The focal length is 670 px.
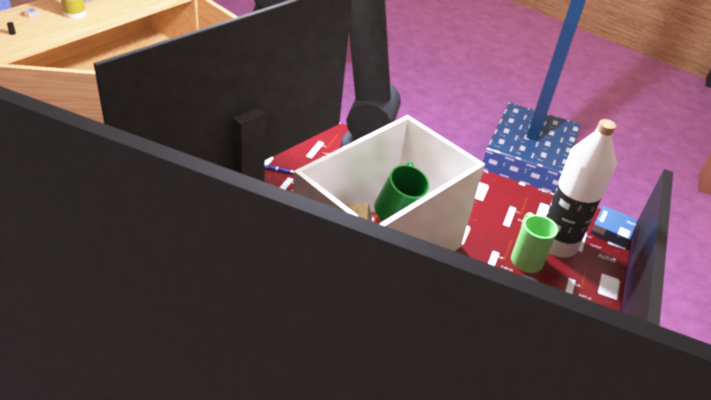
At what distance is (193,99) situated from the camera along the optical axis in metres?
1.096

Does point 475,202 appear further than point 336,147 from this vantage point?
No

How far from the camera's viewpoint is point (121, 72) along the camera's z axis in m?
0.967

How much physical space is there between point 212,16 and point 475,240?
3.988ft

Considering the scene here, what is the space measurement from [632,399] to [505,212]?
87.4cm

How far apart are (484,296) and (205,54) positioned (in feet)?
2.122

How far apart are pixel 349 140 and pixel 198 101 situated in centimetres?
53.9

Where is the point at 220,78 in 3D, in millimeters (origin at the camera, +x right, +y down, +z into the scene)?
(-226, -203, 1117)

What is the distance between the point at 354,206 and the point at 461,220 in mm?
220

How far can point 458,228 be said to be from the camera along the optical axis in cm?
133.5

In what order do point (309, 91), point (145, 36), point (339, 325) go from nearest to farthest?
1. point (339, 325)
2. point (309, 91)
3. point (145, 36)

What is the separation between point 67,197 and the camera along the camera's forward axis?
82.6cm

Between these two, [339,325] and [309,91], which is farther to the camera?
[309,91]

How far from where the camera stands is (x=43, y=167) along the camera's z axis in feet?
2.653

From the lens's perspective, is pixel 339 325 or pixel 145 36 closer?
pixel 339 325

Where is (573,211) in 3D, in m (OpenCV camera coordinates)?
(0.433, 0.023, 1.323)

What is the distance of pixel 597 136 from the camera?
1.242m

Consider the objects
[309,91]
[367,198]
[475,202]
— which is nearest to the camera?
[309,91]

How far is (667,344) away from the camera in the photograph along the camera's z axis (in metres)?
0.587

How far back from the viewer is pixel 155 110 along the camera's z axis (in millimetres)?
1050

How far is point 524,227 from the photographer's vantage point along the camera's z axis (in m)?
1.314

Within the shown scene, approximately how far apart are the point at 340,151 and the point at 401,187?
0.504 feet

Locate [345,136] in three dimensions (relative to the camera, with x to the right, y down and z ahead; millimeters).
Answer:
(-24, -153, 1596)
